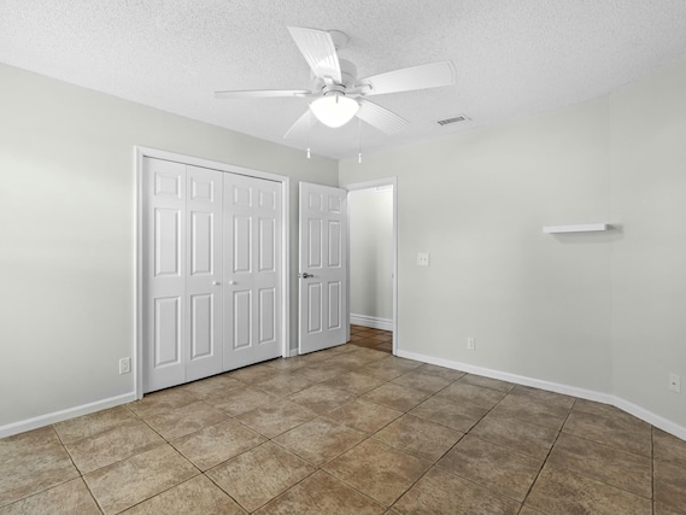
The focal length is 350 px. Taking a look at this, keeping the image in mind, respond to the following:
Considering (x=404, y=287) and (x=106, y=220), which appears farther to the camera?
(x=404, y=287)

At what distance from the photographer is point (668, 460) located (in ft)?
7.02

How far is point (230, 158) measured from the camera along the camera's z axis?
3603mm

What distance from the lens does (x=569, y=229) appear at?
9.56ft

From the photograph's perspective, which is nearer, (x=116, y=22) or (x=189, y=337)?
(x=116, y=22)

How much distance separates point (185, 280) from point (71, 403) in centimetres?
124

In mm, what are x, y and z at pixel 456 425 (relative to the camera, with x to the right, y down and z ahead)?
(813, 1211, 2566)

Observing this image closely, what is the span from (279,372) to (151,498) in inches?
75.8

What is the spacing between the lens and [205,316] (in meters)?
3.42

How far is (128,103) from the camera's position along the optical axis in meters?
2.87

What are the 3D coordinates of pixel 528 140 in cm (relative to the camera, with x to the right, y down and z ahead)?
(172, -108, 331)

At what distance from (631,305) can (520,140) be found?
1.68m

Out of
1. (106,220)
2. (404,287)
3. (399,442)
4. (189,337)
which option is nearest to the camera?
(399,442)

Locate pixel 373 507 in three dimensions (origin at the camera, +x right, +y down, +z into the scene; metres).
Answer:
(0.14, 1.22, 1.72)

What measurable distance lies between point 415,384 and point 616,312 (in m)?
1.75

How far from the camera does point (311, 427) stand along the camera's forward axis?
2506mm

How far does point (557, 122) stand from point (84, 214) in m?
3.98

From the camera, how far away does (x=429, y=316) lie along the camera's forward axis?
4026 millimetres

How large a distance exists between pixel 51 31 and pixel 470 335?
406 cm

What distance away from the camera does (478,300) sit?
365 cm

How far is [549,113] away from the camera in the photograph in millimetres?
3191

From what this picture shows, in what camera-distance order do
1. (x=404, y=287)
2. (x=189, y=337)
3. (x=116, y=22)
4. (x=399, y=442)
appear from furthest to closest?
(x=404, y=287)
(x=189, y=337)
(x=399, y=442)
(x=116, y=22)

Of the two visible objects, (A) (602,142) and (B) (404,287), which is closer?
(A) (602,142)
